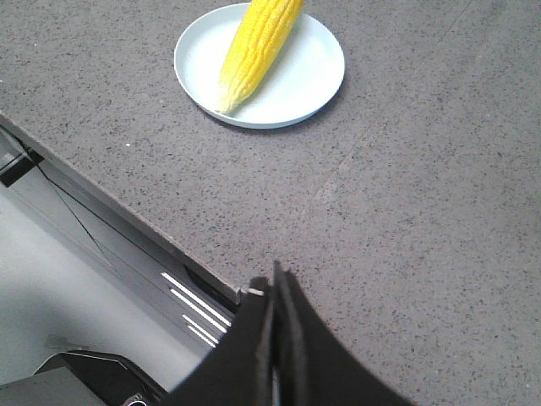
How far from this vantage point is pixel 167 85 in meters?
0.450

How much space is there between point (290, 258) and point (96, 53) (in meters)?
0.317

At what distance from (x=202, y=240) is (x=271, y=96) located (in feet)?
0.581

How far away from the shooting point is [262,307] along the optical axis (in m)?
0.093

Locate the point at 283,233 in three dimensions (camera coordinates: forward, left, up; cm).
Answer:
(36.8, -1.4, -3.5)

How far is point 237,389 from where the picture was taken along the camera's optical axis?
6.5cm

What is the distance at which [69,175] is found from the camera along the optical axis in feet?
1.342

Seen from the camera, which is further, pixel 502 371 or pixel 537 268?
pixel 537 268

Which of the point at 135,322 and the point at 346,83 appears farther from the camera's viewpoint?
the point at 135,322

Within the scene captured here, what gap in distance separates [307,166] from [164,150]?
0.140 m

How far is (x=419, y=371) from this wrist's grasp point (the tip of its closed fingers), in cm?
25.1

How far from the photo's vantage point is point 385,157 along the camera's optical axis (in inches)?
16.39

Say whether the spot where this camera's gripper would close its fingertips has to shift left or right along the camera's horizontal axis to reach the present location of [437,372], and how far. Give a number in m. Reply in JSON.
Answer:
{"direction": "right", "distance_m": 0.125}

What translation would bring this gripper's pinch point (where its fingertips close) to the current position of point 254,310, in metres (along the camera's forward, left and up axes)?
(-0.025, 0.006, 0.006)

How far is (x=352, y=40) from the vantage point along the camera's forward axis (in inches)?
19.78

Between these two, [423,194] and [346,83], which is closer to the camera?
[423,194]

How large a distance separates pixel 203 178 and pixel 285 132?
9.9 cm

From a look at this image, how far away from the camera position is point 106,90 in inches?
17.34

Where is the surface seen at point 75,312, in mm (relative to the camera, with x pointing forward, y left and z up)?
(959, 439, -272)

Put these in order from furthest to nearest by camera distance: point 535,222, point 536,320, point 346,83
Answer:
point 346,83, point 535,222, point 536,320

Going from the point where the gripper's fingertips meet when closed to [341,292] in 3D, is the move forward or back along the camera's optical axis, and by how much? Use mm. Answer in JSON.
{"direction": "forward", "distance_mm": 228}

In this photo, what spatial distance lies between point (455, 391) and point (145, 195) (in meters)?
0.296

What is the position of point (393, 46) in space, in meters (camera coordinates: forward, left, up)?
(0.501, -0.150, 0.175)

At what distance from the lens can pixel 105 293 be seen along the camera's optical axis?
3.197ft

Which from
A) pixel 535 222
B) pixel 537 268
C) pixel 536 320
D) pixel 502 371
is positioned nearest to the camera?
pixel 502 371

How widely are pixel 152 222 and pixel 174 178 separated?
0.048 meters

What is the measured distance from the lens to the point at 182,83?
425 millimetres
